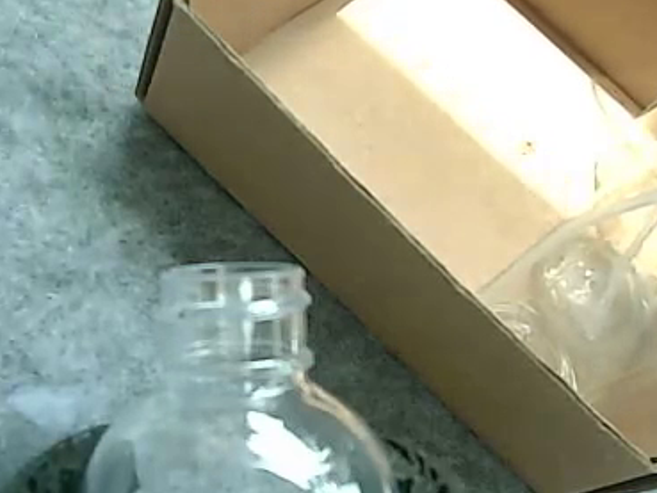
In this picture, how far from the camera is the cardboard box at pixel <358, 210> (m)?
About 0.177m from the camera.

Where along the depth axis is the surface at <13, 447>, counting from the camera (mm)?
I'd say 158mm.

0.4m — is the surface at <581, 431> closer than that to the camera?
yes

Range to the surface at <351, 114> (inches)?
The surface at <351, 114> sits about 9.4in away.

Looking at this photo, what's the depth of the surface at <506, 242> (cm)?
I'd say 23.8cm.

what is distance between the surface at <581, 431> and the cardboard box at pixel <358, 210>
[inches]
Close to 2.7in.

